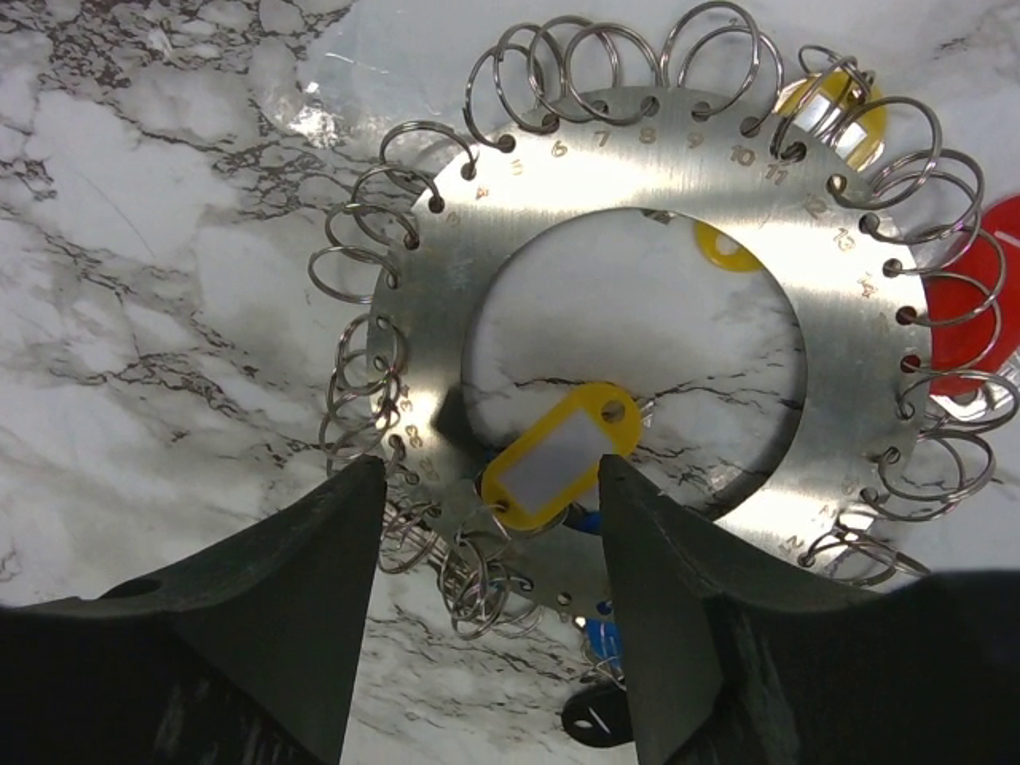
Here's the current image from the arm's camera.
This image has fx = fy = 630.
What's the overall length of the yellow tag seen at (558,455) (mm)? Maybe 50 mm.
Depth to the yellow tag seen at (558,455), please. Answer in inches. Somewhere near 6.6 in.
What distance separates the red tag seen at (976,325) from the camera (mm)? 141 mm.
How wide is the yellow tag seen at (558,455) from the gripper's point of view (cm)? Somewhere near 2.4 cm.
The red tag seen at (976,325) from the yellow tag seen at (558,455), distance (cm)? Straight line: 10.3 cm.
